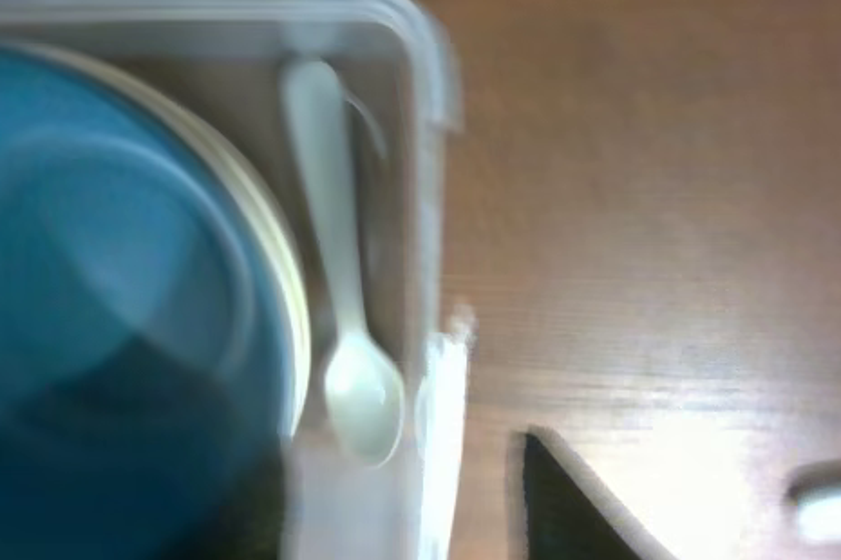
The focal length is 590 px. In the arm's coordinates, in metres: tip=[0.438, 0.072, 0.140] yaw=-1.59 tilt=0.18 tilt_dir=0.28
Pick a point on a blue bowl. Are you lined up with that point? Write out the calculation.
Blue bowl: pixel (53, 345)
Where the gripper would land: (409, 246)
Gap right in the picture ≈ -0.135 m
Gap up in the picture ≈ -0.035 m
Picture right, in the arm's axes = (cos(yaw), sin(yaw)) = (cos(-1.59), sin(-1.59)) = (-0.019, -1.000)
Picture up, in the arm's axes = (-sin(yaw), cos(yaw)) = (1.000, -0.019)
Move = gap right × picture right + gap up × picture up = -0.135 × (-0.019, -1.000) + (-0.035) × (1.000, -0.019) = (-0.032, 0.136) m
Target = tip + move = (0.438, 0.072) + (-0.032, 0.136) = (0.406, 0.208) m
Length of the move = √((-0.032)² + 0.136²) = 0.140 m
Lined up (within 0.02 m)? 0.140 ≥ 0.02, so no
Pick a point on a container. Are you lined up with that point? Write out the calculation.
Container: pixel (201, 35)
Where the gripper would land: (409, 246)
Gap right in the picture ≈ -0.079 m
Gap up in the picture ≈ 0.081 m
Picture right, in the arm's axes = (cos(yaw), sin(yaw)) = (cos(-1.59), sin(-1.59)) = (-0.019, -1.000)
Picture up, in the arm's axes = (-sin(yaw), cos(yaw)) = (1.000, -0.019)
Move = gap right × picture right + gap up × picture up = -0.079 × (-0.019, -1.000) + 0.081 × (1.000, -0.019) = (0.083, 0.077) m
Target = tip + move = (0.438, 0.072) + (0.083, 0.077) = (0.521, 0.149) m
Length of the move = √(0.083² + 0.077²) = 0.113 m
Lined up (within 0.02 m)? 0.113 ≥ 0.02, so no
